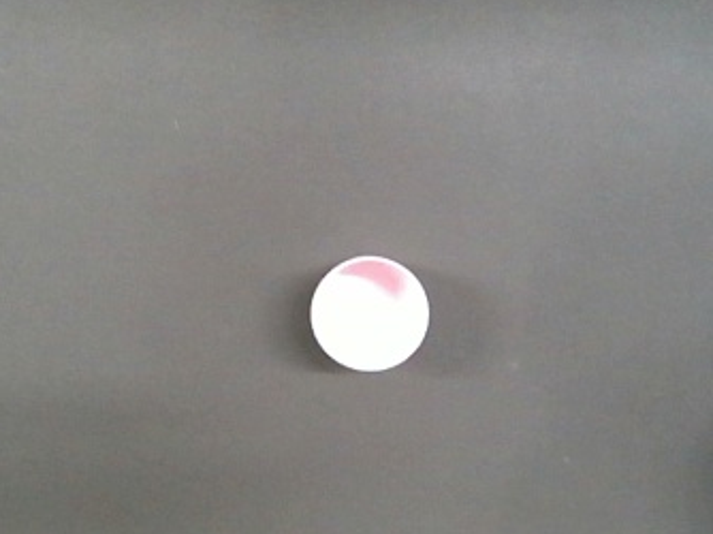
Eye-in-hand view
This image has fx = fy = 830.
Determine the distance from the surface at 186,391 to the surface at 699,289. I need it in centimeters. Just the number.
39.4
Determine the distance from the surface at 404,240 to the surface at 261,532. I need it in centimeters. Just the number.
25.6
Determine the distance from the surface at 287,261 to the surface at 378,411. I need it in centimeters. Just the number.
13.5
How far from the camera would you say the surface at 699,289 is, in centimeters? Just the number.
62.8
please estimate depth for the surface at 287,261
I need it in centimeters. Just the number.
62.1
